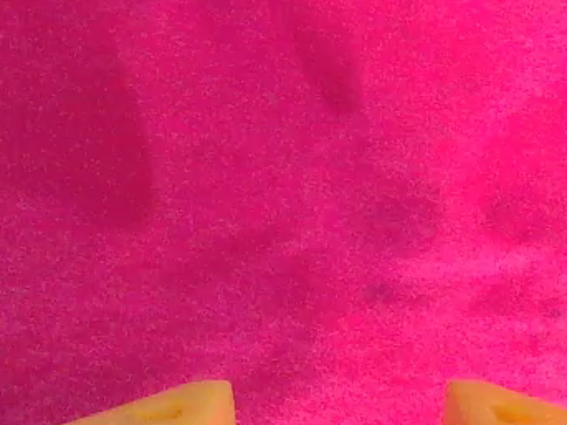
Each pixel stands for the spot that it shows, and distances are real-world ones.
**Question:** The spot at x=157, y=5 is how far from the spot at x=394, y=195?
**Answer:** 5.0 centimeters

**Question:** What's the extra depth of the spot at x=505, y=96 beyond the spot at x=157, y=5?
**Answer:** 2.4 centimeters

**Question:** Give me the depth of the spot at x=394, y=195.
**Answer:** 11.3 centimeters

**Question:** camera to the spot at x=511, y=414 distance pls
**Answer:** 7.9 centimeters

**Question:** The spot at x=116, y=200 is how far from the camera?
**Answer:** 9.7 centimeters

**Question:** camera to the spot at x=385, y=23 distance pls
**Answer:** 10.7 centimeters

